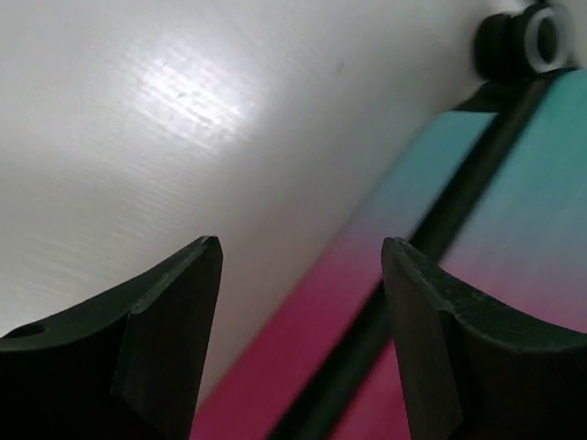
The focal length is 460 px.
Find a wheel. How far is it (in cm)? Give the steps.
Location: (515, 48)
Edge pixels: (473, 55), (570, 31)
Apparent size = √((570 − 473)² + (55 − 31)²) = 100 px
Physical size ≈ 7.1 cm
Depth = focal length × physical size / apparent size = 460 × 7.1 / 100 = 32.7 cm
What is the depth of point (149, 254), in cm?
23.2
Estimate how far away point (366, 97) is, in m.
0.297
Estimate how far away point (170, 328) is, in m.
0.099
